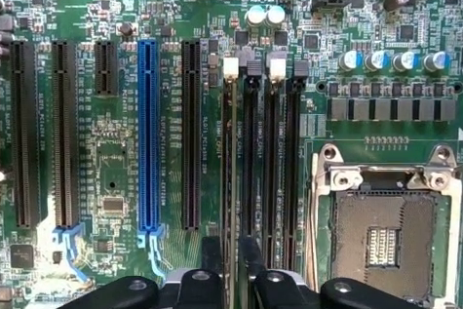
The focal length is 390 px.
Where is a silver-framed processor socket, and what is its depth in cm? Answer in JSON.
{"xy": [385, 234], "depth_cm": 18.8}
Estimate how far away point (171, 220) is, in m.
0.191
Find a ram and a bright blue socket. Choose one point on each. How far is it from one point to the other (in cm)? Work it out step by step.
Ram: at (229, 166), depth ≈ 18.7 cm
Bright blue socket: at (148, 136), depth ≈ 18.3 cm
Difference across the image ≈ 4.1 cm
Depth difference = 18.7 - 18.3 = 0.4 cm
Distance = √(difference across the image² + depth difference²) = √(4.1² + 0.4²) = 4.1 cm
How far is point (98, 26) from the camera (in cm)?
18.5
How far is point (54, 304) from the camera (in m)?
0.194
